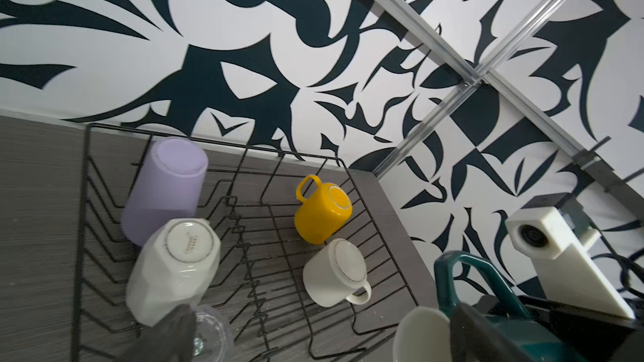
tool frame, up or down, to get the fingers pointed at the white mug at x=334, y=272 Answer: Down.
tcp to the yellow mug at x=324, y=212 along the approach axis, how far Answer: 34.3 cm.
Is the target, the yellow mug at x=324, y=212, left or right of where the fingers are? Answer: Right.
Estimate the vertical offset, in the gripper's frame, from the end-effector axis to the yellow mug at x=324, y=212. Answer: Down 19.6 cm.
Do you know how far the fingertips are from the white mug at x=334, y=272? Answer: 33.6 cm.
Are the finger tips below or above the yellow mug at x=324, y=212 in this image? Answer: Below.
